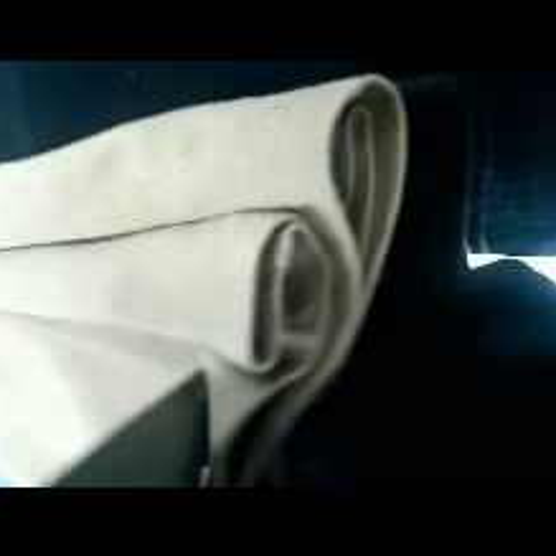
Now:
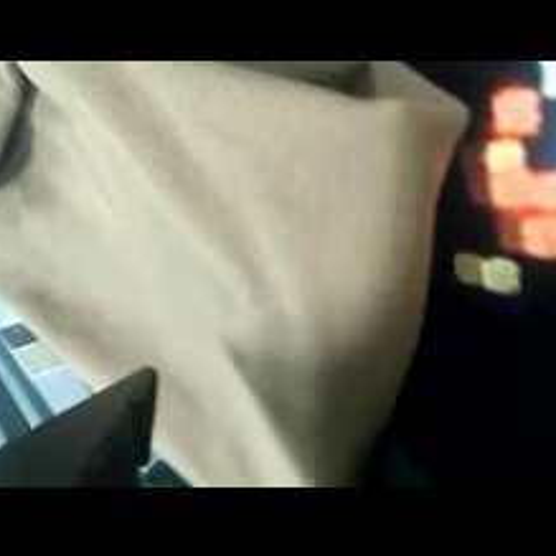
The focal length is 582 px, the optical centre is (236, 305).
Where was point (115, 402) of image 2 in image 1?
on the gripper
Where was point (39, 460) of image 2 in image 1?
on the gripper
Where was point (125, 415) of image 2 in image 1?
on the gripper
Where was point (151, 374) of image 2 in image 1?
on the gripper
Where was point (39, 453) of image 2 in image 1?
on the gripper
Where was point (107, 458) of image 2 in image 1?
on the gripper
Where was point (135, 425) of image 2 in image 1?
on the gripper
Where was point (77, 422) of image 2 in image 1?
on the gripper
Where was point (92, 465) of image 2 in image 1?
on the gripper
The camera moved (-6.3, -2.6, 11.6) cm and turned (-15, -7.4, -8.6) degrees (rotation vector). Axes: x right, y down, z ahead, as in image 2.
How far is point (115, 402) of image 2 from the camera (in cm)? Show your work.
In image 1: it moves with the camera, so can't triangulate
Estimated depth: about 13.6 cm
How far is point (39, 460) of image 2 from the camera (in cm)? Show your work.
In image 1: it moves with the camera, so can't triangulate
Estimated depth: about 10.6 cm
